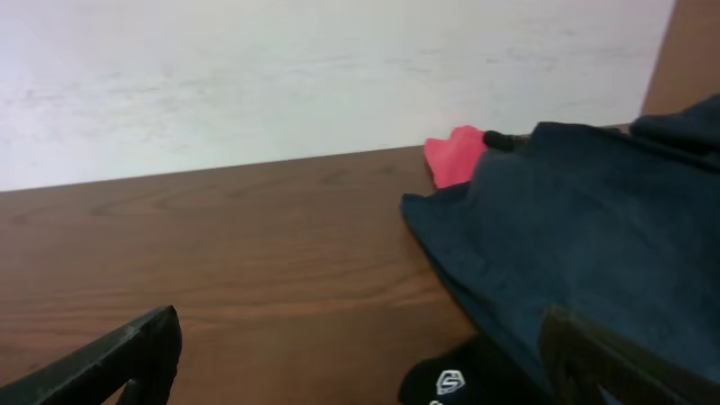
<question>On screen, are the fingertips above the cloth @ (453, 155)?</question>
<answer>No.</answer>
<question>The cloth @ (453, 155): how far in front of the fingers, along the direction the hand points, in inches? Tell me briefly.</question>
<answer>Roughly 15.6 inches ahead of the tips.</answer>
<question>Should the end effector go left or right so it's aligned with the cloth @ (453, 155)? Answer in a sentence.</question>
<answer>I'm going with right.</answer>
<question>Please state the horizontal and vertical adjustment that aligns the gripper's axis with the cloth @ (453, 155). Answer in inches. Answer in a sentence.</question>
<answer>Go 5.0 inches right and 3.0 inches down.</answer>
